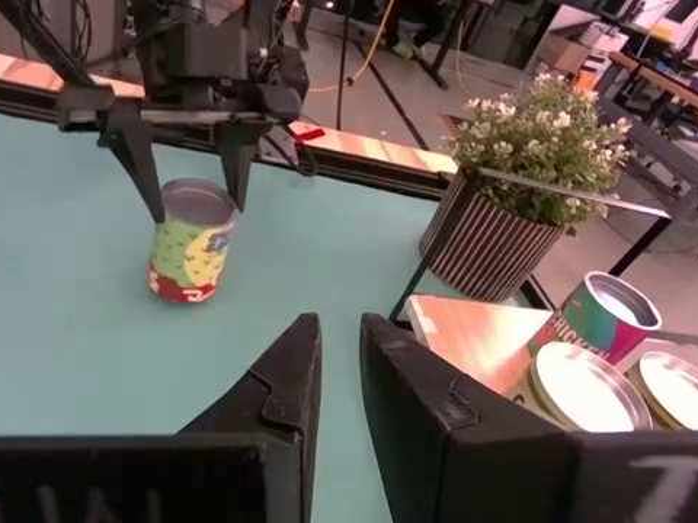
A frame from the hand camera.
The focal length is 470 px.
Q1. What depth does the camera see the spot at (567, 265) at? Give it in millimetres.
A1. 2339 millimetres

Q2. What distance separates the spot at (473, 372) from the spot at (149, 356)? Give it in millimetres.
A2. 257 millimetres

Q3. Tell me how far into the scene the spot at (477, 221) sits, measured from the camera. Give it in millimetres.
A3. 505 millimetres

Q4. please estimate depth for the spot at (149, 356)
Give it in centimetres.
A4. 34.4 centimetres

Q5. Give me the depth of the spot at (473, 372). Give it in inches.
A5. 15.7 inches

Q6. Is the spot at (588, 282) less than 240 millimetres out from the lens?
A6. no

